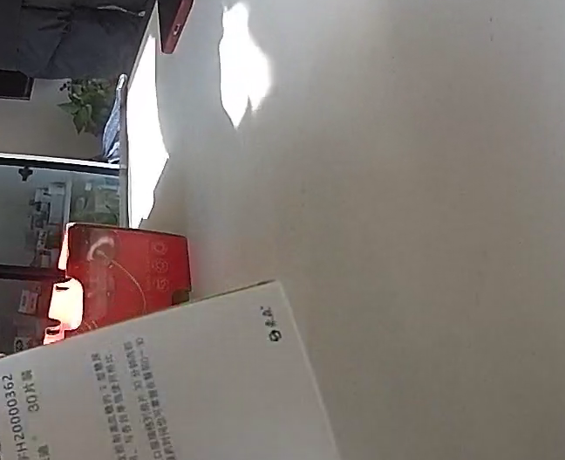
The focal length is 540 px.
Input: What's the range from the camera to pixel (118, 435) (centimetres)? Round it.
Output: About 10 centimetres.
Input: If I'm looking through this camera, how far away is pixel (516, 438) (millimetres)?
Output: Approximately 125 millimetres.
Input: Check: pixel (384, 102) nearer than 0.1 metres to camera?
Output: nope
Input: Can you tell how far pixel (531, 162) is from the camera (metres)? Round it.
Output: Pixel (531, 162) sits about 0.14 metres away.
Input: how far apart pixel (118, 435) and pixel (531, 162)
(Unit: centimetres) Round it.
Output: 13 centimetres
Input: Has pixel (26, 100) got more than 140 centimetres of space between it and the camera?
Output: yep
